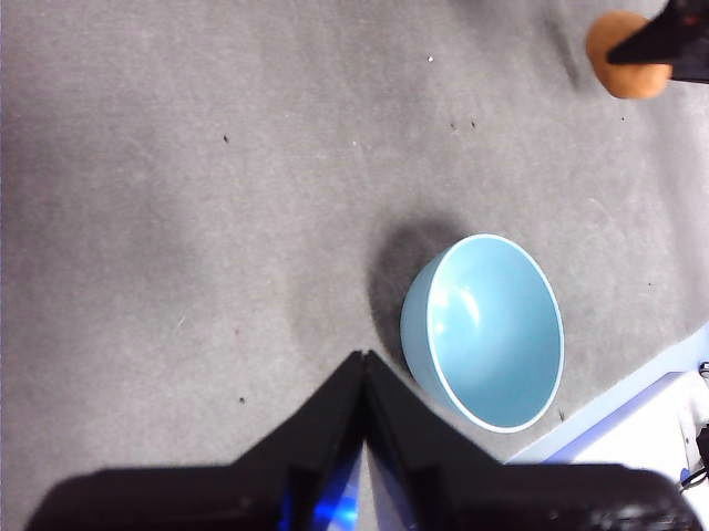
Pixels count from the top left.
- Suppose a hand presses on the camera-view right side of the orange-brown potato and shoves it sideways; will the orange-brown potato go toward the gripper or away from the gripper?
- Toward the gripper
- Is the orange-brown potato neither right of the centre nor in the exact middle of the photo?
- No
